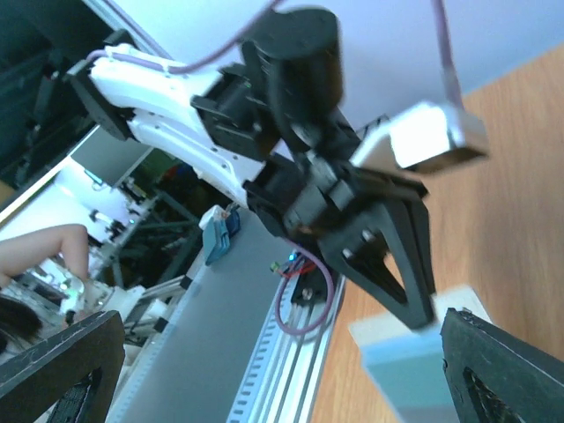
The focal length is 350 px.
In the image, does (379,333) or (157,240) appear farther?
(157,240)

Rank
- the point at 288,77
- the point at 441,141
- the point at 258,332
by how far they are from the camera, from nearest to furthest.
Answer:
the point at 441,141 < the point at 288,77 < the point at 258,332

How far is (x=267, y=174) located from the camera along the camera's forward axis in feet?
1.414

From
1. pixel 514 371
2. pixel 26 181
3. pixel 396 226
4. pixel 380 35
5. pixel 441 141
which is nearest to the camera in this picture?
pixel 514 371

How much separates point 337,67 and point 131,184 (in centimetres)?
328.5

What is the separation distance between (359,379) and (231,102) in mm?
274

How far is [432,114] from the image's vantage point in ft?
0.612

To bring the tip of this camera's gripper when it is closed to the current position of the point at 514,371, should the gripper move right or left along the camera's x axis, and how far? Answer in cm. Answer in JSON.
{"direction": "right", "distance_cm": 4.4}

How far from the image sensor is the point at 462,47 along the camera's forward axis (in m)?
0.551

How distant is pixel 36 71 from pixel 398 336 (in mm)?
3969

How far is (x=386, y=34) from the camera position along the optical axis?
0.575 metres

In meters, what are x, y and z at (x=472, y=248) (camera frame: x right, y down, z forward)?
(0.175, 0.036, 0.312)

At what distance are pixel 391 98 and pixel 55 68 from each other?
3.597 m

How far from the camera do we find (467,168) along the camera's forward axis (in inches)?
15.15

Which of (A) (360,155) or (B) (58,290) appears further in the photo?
(B) (58,290)

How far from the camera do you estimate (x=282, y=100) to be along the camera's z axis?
9.74 inches

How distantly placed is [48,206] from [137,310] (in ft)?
10.350

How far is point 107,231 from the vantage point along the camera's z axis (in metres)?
3.681

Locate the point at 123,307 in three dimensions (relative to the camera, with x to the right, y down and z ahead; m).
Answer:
(-0.447, 0.282, 0.988)

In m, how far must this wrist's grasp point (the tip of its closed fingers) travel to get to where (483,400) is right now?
0.050

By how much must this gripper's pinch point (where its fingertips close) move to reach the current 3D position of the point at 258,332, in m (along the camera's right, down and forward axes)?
(-0.030, 0.141, 0.393)

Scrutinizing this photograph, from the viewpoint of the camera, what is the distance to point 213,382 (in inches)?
19.32

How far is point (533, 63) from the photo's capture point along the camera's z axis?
0.417 meters

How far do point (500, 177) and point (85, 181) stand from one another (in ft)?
12.725

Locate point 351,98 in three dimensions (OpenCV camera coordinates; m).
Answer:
(0.142, -0.219, 0.685)

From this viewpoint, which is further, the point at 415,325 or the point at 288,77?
the point at 288,77

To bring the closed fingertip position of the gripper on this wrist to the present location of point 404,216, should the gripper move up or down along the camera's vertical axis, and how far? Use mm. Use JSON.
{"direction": "up", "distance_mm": 29}
